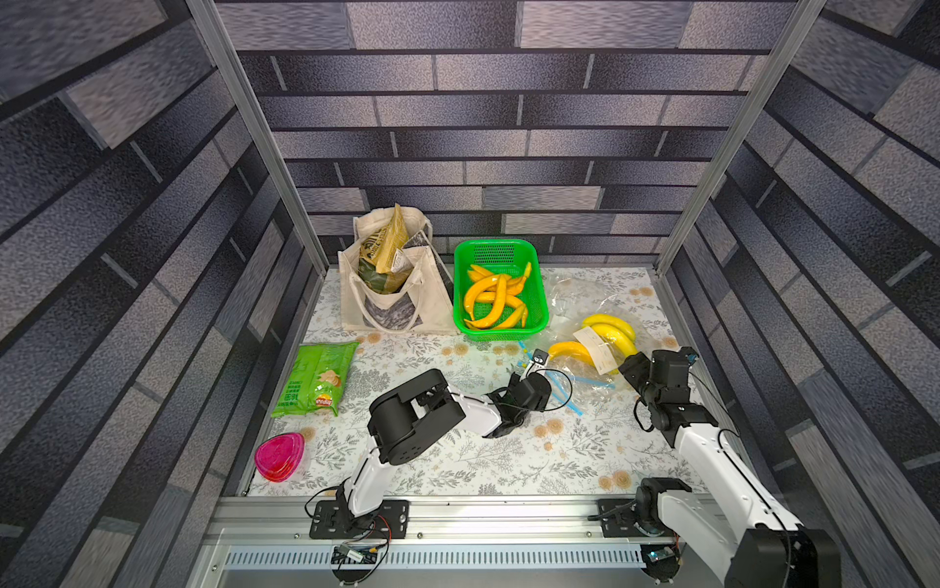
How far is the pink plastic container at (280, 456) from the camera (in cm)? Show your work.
Real size ~ 9.9 cm
Edges: (280, 431), (280, 481)
Apparent size = 481 - 431 = 50 px
Focal length ~ 360 px
Depth = focal length * real size / apparent size = 360 * 9.9 / 50 = 71.3 cm
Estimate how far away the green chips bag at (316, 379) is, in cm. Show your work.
Real size ~ 14.7 cm
Edges: (289, 371), (343, 387)
Apparent size = sqrt((343 - 289)**2 + (387 - 371)**2) = 56 px
Depth = focal length * real size / apparent size = 360 * 14.7 / 56 = 94.5 cm
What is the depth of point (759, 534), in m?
0.41
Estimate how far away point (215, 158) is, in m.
0.76
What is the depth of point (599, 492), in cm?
79.5
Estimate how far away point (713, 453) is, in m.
0.53
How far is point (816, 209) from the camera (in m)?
0.70
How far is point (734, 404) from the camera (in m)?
0.93
